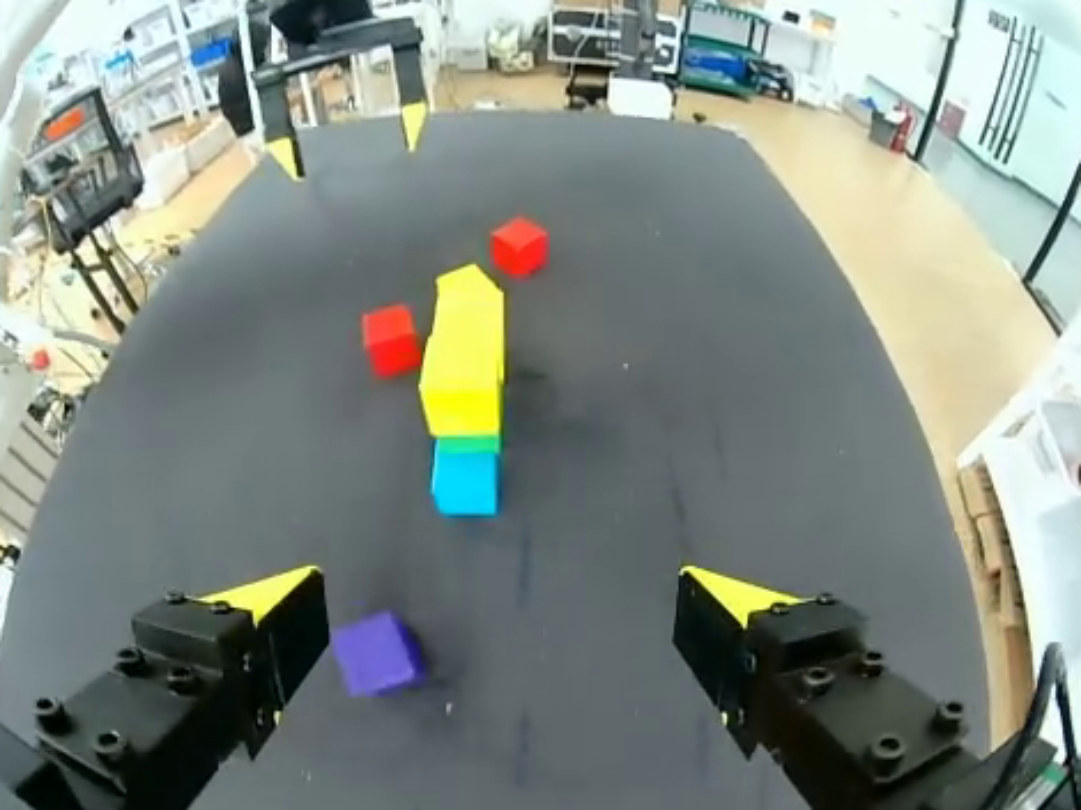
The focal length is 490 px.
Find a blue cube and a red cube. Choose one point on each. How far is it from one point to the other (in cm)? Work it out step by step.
Blue cube: at (465, 477), depth ≈ 23.1 cm
Red cube: at (389, 334), depth ≈ 28.9 cm
Offset across the image ≈ 9.4 cm
Depth offset = 28.9 - 23.1 = 5.8 cm
Total distance = √(offset across the image² + depth offset²) = √(9.4² + 5.8²) = 11.0 cm
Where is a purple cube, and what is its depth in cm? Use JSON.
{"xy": [378, 652], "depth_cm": 17.8}
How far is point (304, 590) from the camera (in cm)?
9.4
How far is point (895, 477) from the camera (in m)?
0.244
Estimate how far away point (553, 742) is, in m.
0.178
